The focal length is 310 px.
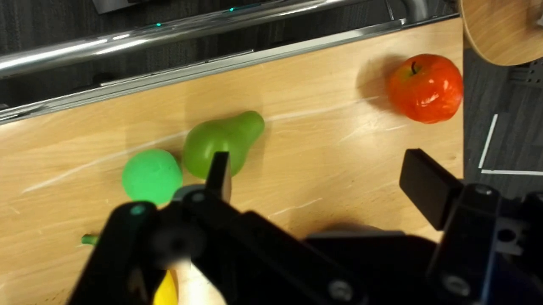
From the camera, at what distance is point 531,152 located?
142.3 cm

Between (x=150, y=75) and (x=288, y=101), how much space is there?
6.21 inches

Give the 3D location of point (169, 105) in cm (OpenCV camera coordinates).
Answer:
(-11.3, -5.3, 34.4)

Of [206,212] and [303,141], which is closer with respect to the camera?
[206,212]

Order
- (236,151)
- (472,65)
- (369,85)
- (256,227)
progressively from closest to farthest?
(256,227), (236,151), (369,85), (472,65)

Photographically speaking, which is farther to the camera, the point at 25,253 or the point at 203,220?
the point at 25,253

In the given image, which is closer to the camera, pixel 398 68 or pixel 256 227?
pixel 256 227

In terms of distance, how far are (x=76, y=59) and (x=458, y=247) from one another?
355 mm

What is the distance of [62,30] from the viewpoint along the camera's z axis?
882 mm

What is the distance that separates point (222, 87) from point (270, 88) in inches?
2.17

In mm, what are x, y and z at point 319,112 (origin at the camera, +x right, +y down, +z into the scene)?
(57, -50, 377)

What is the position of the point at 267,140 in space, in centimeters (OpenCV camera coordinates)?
(-0.5, -1.6, 37.3)

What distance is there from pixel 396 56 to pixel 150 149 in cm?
30.9

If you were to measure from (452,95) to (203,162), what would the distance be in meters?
0.263

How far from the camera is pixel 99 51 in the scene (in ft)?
1.015

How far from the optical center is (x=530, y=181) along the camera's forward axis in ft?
4.865

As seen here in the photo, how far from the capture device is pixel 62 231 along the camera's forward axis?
357 millimetres

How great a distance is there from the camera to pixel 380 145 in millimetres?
401

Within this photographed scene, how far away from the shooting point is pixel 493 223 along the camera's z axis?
0.087 metres

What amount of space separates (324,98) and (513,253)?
0.930 ft

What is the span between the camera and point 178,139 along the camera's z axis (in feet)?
1.165

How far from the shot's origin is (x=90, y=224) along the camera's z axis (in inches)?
14.22

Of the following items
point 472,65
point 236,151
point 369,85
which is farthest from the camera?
point 472,65
